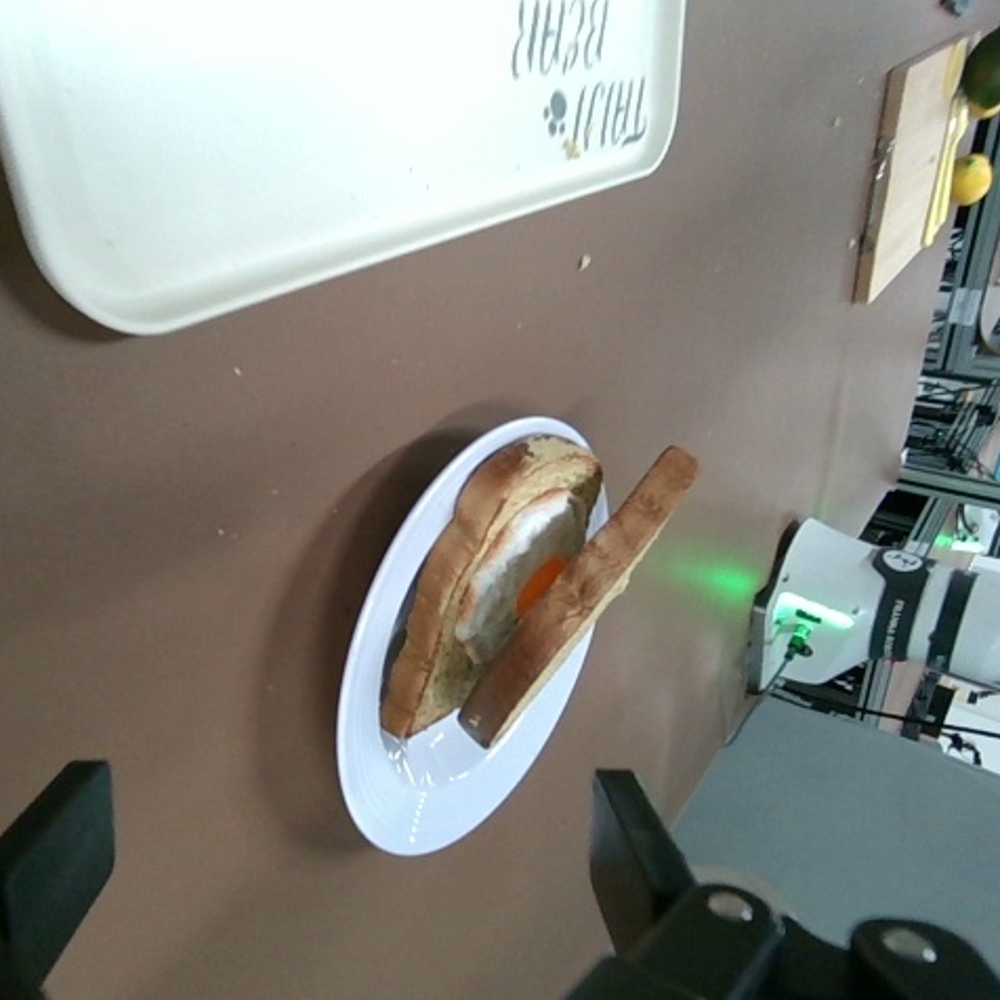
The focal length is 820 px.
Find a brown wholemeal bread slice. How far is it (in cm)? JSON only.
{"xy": [536, 648], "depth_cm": 31.5}
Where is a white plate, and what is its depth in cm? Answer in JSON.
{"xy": [421, 790], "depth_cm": 39.4}
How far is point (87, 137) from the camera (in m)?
0.218
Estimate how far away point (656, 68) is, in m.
0.438
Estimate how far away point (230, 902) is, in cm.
34.4
